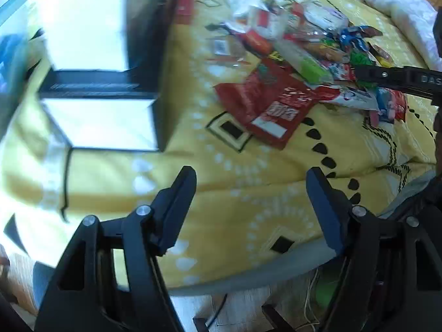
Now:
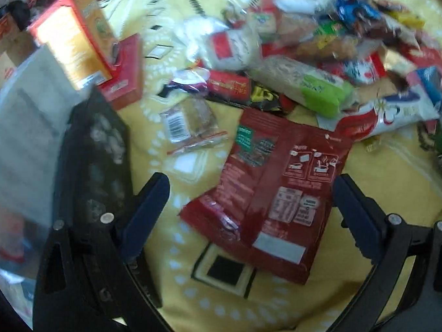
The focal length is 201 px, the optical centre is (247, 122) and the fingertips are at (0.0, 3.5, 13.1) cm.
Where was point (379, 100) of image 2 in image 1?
[344, 87]
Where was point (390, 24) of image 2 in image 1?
[370, 57]
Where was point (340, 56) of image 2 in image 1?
[331, 57]
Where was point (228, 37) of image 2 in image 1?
[269, 16]
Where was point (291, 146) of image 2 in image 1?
[286, 86]
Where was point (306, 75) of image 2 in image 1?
[306, 57]
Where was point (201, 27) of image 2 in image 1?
[250, 1]
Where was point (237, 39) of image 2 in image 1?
[273, 20]
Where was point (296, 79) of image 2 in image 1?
[300, 56]
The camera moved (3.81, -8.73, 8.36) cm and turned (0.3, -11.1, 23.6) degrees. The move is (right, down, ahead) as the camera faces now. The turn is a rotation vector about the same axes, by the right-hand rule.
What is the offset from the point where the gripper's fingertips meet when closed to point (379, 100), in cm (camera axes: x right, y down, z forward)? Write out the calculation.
Same point in image 1: (344, 87)
Lens distortion: too large to triangulate
Estimated depth ~ 13.6 cm
Right of the camera ~ 10.7 cm
Down from the camera ~ -1.8 cm
From the fingertips = (right, down, depth) - fingertips = (10.7, -1.8, 13.6) - (0.0, 3.5, 13.1) = (10.7, -5.3, 0.5) cm
Would closing now pinch that exact spot? no
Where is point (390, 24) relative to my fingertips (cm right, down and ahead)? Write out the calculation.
Same point in image 1: (370, 57)
Lens distortion: too large to triangulate
Estimated depth ~ 18.6 cm
Right of the camera ~ 18.3 cm
Down from the camera ~ -12.6 cm
From the fingertips = (right, down, depth) - fingertips = (18.3, -12.6, 18.6) - (0.0, 3.5, 13.1) = (18.3, -16.1, 5.5) cm
Would closing now pinch that exact spot? no
